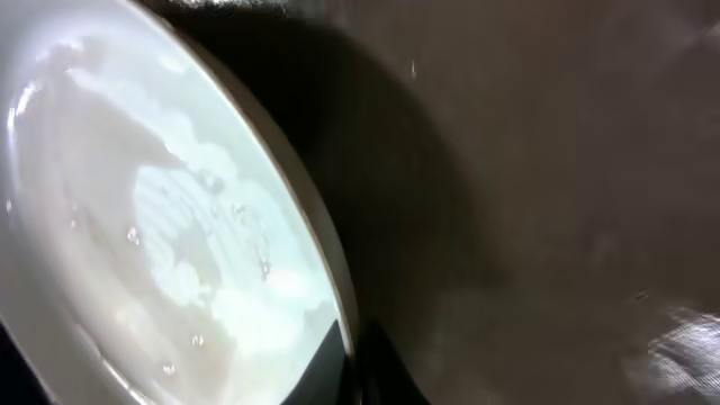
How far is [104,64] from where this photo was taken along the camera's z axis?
0.12 meters

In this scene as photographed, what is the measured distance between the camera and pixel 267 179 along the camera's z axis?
105mm

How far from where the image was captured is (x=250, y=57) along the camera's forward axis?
104mm

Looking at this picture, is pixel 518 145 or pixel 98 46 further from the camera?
pixel 98 46

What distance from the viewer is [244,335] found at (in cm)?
12.6

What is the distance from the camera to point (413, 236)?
0.344 feet

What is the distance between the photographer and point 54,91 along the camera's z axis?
12.8cm

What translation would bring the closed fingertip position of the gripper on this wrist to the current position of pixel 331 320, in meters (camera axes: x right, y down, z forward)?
(-0.007, 0.000, 0.012)

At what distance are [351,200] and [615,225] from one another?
0.07 meters

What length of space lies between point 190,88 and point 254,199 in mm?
38

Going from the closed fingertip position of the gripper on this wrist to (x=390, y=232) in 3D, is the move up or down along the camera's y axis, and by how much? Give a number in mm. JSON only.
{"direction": "up", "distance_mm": 26}

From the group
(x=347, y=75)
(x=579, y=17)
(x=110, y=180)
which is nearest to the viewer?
(x=579, y=17)

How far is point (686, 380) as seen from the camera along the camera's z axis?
91mm

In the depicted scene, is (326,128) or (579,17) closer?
(579,17)

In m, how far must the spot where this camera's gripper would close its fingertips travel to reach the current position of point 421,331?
0.03

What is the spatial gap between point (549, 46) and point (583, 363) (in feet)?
0.27

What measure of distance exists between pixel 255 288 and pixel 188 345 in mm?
46

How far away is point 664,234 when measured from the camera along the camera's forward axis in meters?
0.08

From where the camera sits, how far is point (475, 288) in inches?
4.06

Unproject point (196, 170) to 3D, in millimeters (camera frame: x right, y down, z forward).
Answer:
(-51, -10, 116)

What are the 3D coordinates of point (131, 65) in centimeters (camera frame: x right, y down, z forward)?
(-7.0, -4.2, 11.2)

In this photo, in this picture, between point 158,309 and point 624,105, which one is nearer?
point 624,105

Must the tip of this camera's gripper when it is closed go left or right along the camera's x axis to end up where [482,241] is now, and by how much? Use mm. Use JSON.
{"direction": "right", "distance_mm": 34}

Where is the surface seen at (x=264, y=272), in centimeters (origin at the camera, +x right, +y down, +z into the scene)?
(-2.9, 2.3, 11.5)

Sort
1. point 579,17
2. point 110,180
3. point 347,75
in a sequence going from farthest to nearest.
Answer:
point 110,180 > point 347,75 > point 579,17

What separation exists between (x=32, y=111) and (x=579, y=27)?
180 millimetres
